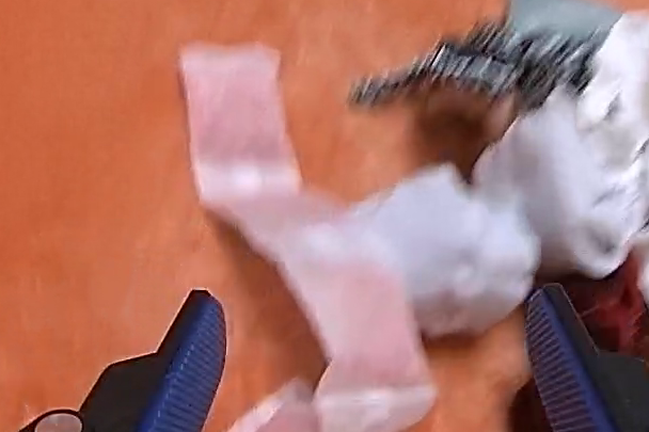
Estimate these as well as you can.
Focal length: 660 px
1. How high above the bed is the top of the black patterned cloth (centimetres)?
About 6.0 cm
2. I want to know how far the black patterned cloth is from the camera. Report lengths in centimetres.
About 23.8 cm
